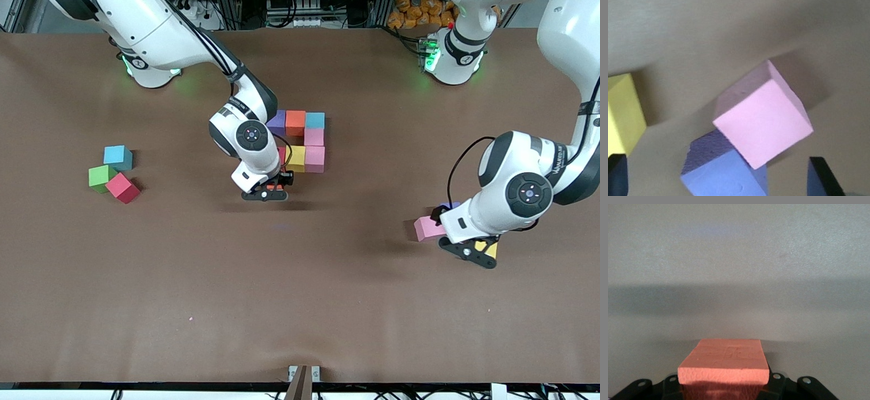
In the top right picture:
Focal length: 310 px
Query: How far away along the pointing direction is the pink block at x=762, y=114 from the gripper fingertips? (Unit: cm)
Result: 9.6 centimetres.
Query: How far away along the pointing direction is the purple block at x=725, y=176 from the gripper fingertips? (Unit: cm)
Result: 10.9 centimetres.
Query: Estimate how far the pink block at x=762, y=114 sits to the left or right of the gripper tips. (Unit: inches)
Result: 1.2 inches to the right.
